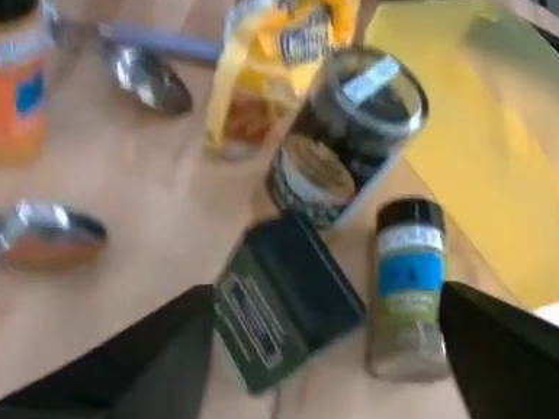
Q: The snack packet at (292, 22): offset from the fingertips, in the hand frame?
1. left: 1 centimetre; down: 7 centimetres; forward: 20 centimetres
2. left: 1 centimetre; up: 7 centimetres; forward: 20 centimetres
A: 2.
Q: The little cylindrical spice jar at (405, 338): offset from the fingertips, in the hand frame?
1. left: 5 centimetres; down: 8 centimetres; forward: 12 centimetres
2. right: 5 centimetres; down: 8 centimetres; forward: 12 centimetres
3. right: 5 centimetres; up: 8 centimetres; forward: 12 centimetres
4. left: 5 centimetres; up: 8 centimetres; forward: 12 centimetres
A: 2.
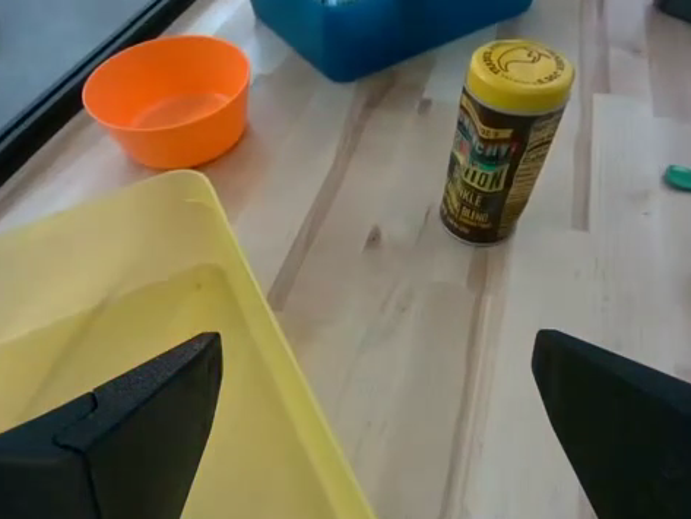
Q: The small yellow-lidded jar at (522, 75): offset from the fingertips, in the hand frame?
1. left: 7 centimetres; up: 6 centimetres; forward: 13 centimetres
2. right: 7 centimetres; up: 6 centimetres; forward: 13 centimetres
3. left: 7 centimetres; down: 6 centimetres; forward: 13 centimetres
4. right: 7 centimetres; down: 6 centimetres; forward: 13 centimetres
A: 2.
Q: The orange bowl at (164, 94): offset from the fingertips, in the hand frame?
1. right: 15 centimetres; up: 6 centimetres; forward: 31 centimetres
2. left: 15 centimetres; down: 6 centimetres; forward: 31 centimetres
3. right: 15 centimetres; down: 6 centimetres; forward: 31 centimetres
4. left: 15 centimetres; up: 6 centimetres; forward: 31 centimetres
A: 4.
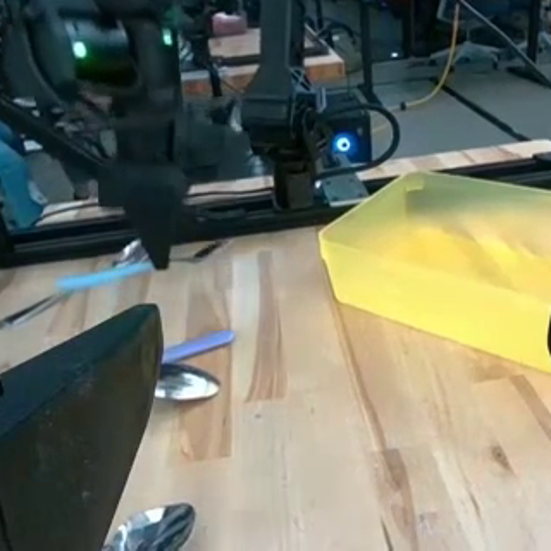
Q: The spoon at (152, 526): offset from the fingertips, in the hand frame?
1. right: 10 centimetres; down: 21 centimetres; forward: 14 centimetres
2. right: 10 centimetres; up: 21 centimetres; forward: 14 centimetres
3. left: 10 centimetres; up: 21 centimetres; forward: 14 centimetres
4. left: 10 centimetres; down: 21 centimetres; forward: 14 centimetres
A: 4.
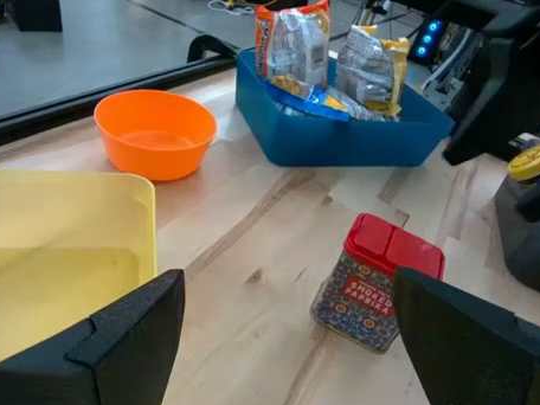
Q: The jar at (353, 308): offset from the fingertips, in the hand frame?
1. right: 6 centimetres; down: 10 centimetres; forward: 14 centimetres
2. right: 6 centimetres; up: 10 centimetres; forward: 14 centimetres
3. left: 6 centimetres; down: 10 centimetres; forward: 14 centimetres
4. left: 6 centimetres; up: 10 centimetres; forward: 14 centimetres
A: 1.
